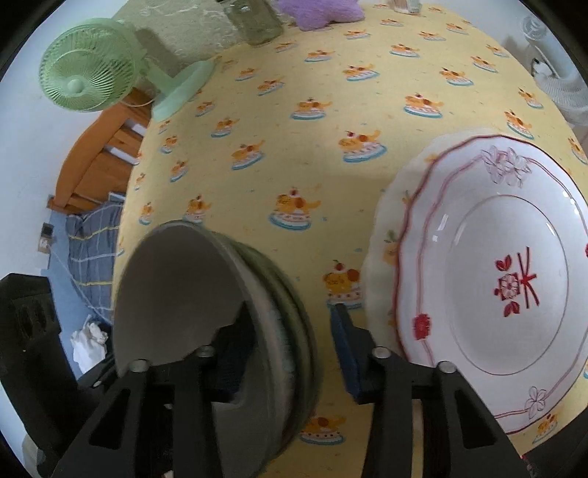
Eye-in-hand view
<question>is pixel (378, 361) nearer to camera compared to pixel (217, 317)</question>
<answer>yes</answer>
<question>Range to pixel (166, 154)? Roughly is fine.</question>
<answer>29 cm</answer>
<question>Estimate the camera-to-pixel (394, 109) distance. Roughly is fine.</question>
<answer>17 cm</answer>
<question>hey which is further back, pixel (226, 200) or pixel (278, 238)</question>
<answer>pixel (226, 200)</answer>
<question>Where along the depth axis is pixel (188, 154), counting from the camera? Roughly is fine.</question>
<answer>26 cm</answer>
